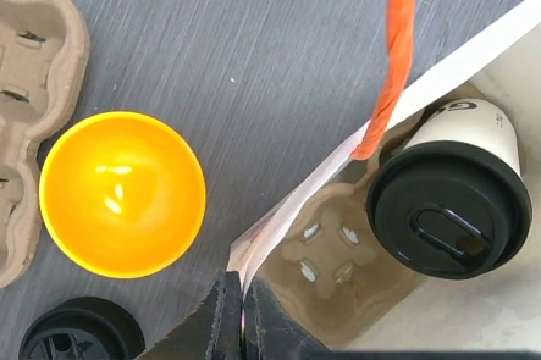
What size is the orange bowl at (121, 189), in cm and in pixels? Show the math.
Actual size ≈ 11.1 cm
Edges: (39, 195), (205, 195)
Size in pixels = 205 − 39 = 166 px
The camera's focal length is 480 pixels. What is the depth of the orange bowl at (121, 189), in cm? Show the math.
Distance = focal length × actual size / size in pixels = 480 × 11.1 / 166 = 32.1 cm
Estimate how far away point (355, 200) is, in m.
0.368
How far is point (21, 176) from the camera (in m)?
0.321
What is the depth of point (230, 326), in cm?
9.9
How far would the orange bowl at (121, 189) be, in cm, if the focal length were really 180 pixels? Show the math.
Distance = focal length × actual size / size in pixels = 180 × 11.1 / 166 = 12.0 cm
